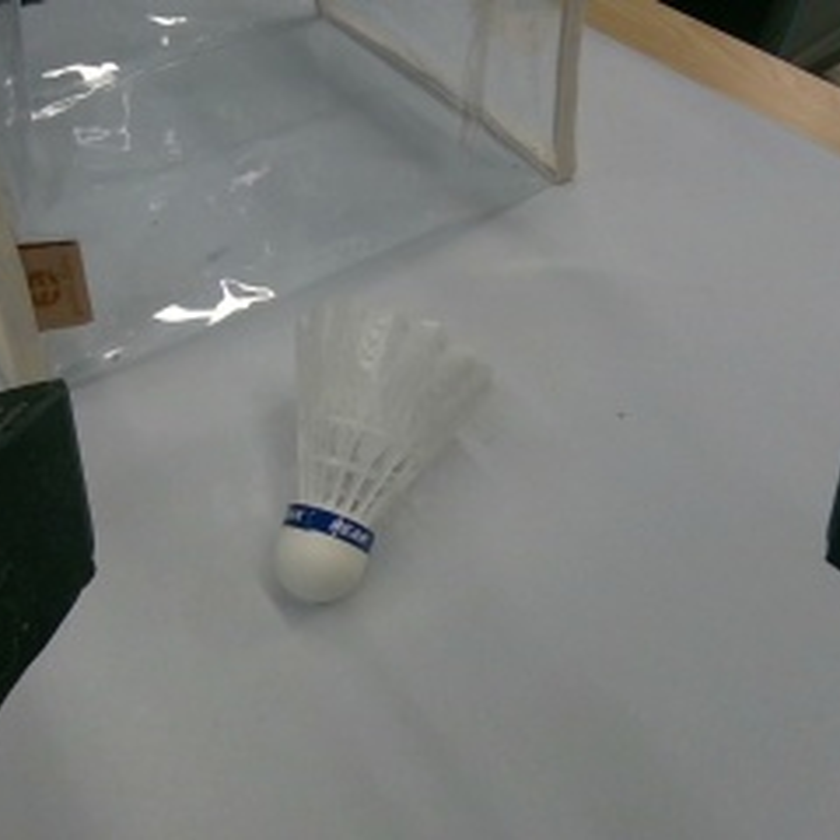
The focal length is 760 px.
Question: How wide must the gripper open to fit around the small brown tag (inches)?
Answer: 0.7 in

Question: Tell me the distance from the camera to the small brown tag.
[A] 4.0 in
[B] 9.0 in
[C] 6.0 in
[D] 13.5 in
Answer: [B]

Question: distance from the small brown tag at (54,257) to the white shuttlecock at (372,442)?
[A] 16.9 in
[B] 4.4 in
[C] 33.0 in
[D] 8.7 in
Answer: [B]

